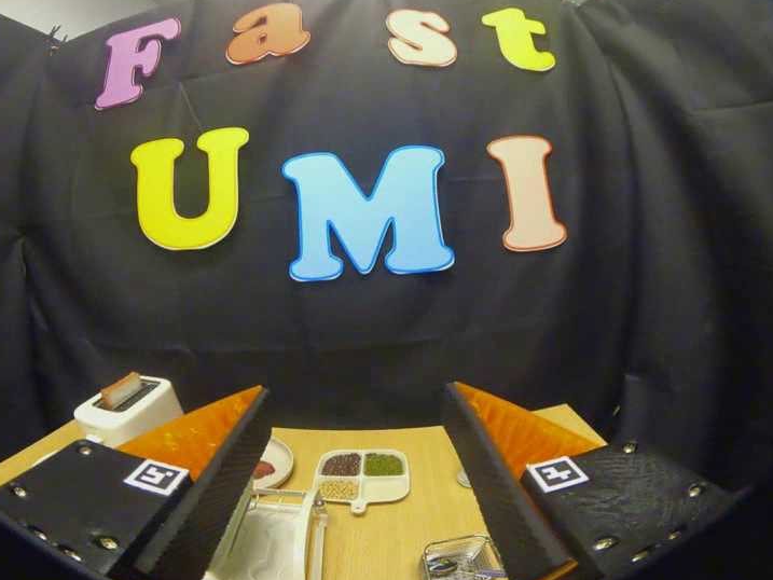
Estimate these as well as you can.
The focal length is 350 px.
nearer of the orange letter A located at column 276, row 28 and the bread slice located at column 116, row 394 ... The bread slice
